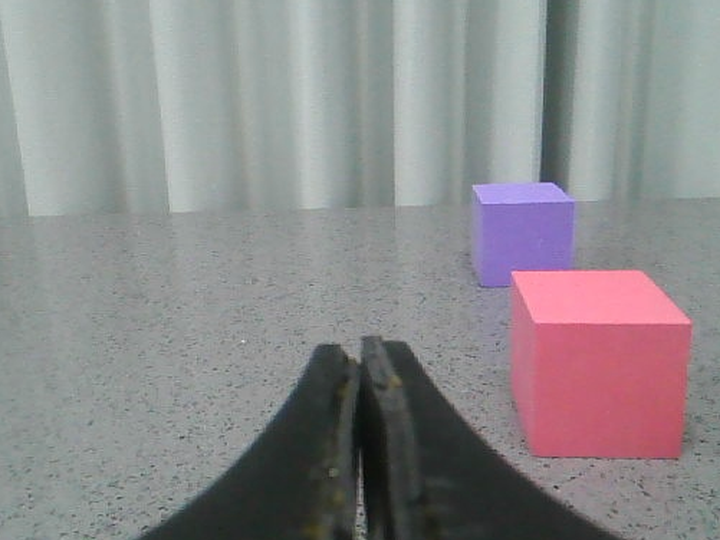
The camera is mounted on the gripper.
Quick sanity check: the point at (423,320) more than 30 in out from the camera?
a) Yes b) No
b)

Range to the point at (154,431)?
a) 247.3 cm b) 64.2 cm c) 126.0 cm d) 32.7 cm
d)

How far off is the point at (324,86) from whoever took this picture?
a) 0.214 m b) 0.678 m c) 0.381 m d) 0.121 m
b)

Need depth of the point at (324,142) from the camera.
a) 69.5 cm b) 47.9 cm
a)

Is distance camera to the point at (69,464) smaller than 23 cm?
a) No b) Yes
a)

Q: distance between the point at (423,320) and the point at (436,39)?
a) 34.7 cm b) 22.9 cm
a)

